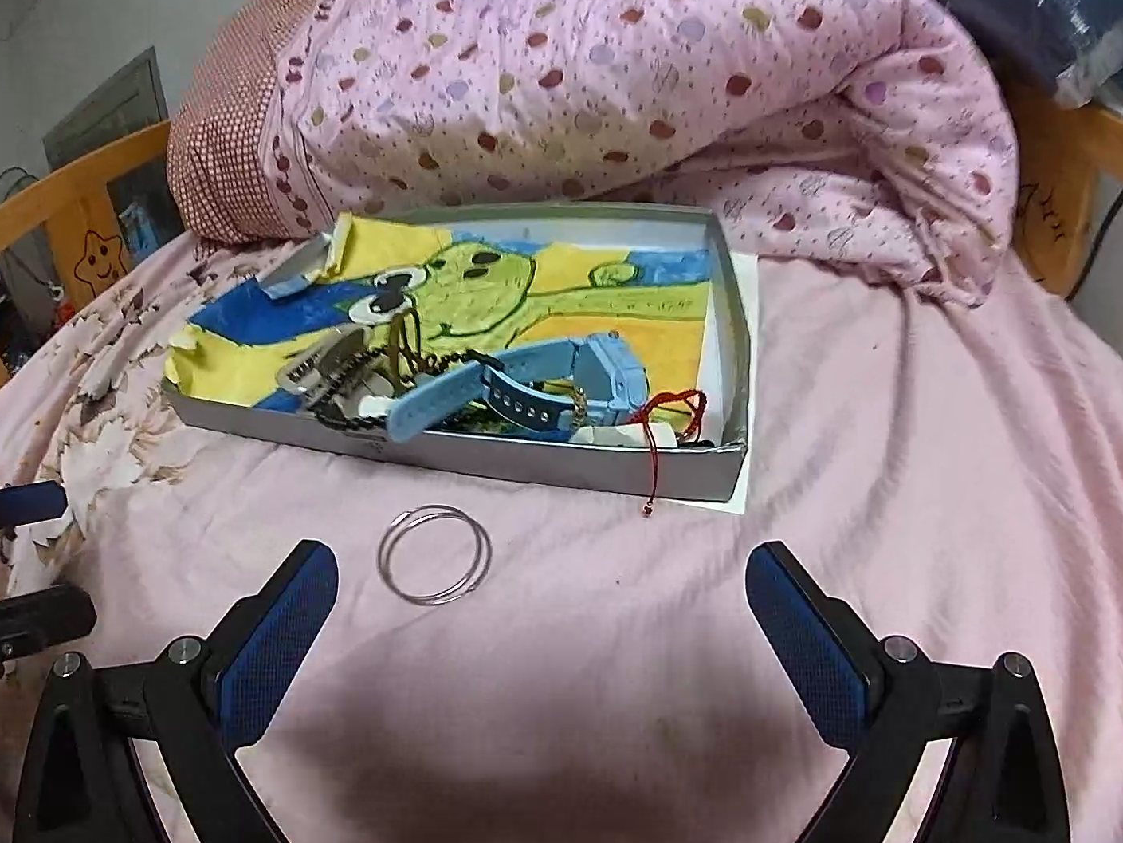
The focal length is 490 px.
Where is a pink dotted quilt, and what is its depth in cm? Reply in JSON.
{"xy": [818, 103], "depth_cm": 30.0}
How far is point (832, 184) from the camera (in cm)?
31.3
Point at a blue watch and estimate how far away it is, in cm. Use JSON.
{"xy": [600, 362], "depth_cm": 20.7}
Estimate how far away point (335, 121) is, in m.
0.355
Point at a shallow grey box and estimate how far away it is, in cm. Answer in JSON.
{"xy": [693, 474], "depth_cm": 18.4}
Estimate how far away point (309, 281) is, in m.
0.378
